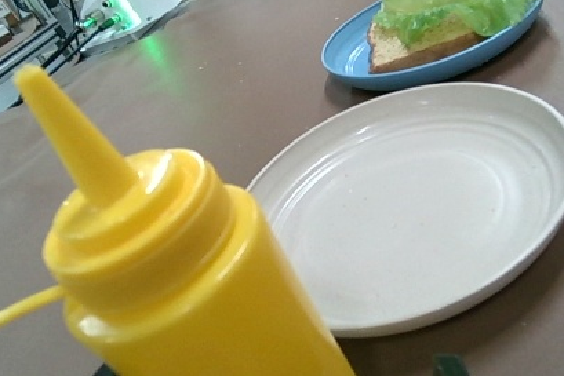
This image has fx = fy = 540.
<question>Imagine arms parked at each side of the frame. Which arm, left or right, would need to stretch less to reach the yellow squeeze bottle seen at (186, 296)?
A. left
B. right</question>
<answer>A. left</answer>
<question>Would turning the camera right swing it away from or toward the yellow squeeze bottle seen at (186, 296)?
A. toward
B. away from</question>
<answer>B. away from</answer>
